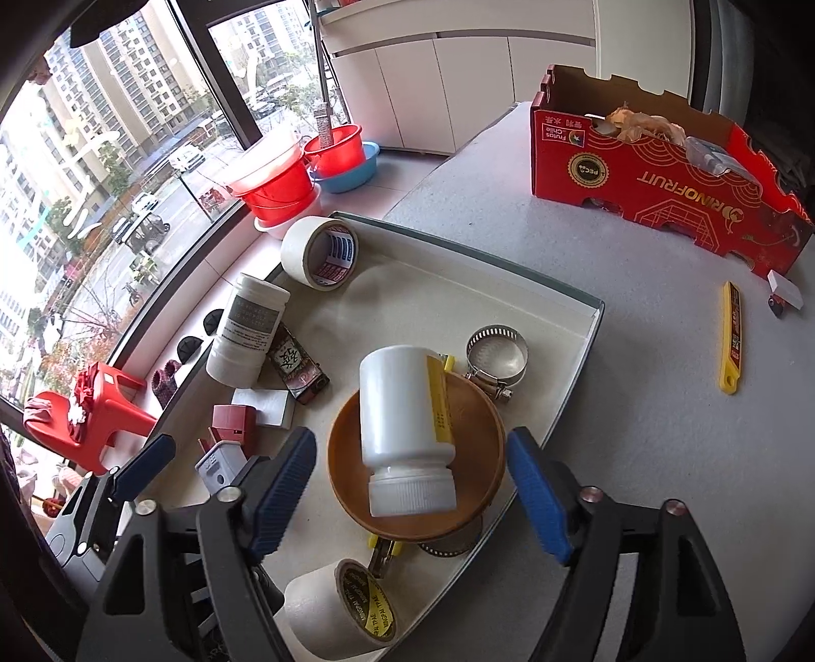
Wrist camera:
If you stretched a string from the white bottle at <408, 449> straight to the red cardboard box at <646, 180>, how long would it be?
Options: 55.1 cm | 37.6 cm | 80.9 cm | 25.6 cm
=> 25.6 cm
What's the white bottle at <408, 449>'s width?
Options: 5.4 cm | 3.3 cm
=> 3.3 cm
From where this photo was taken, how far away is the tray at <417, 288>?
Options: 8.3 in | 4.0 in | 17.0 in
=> 8.3 in
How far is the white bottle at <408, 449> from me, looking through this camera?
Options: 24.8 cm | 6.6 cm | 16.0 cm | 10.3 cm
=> 10.3 cm
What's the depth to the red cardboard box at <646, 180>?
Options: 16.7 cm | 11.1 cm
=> 16.7 cm
